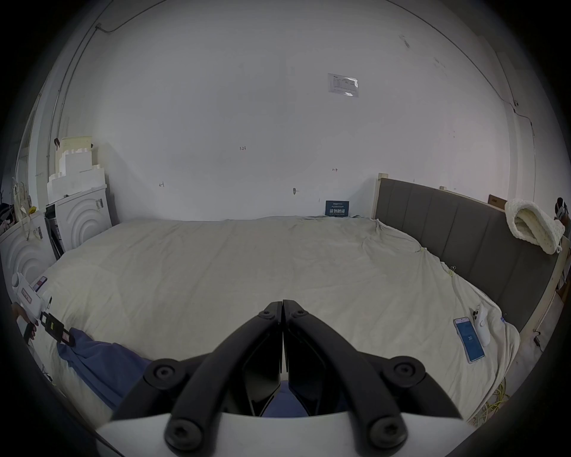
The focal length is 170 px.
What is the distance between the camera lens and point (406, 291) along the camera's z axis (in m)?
0.407

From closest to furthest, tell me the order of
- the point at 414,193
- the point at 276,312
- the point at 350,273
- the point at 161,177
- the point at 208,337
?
the point at 276,312 → the point at 208,337 → the point at 350,273 → the point at 414,193 → the point at 161,177

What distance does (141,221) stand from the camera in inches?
39.05

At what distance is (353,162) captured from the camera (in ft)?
3.479

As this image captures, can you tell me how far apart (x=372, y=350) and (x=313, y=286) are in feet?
0.807

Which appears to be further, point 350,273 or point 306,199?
point 306,199

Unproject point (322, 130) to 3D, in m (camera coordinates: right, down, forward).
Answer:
(0.242, -0.650, 0.976)

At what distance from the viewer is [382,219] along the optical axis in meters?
0.988

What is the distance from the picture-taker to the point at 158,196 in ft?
3.411

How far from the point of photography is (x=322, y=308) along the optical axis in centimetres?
39.2

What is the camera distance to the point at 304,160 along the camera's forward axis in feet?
3.419

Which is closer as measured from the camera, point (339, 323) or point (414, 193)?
point (339, 323)

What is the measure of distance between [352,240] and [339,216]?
18.31 inches

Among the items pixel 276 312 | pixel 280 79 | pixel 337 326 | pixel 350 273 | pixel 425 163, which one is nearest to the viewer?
pixel 276 312

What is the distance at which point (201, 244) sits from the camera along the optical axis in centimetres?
71.8

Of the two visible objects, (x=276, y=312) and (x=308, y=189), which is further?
(x=308, y=189)

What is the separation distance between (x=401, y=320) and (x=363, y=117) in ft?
3.996

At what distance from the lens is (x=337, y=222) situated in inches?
39.52

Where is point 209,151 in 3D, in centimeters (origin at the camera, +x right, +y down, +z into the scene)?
(-50.3, -51.2, 97.4)

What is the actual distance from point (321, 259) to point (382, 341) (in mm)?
363

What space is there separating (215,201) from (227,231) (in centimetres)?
33.8

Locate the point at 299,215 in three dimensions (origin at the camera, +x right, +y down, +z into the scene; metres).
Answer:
(0.093, -0.095, 1.170)

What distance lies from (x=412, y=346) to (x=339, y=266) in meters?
0.356
